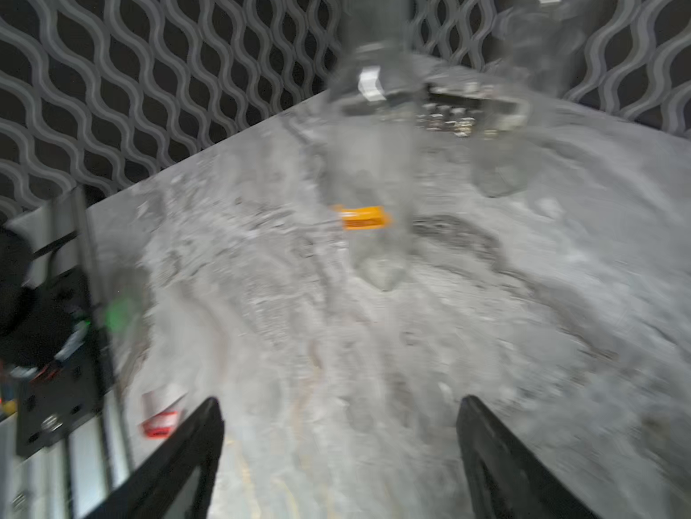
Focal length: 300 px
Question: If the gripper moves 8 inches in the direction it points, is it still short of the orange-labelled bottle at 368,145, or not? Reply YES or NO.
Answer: NO

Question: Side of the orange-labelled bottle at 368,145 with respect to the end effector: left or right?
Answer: Going by the photo, right.

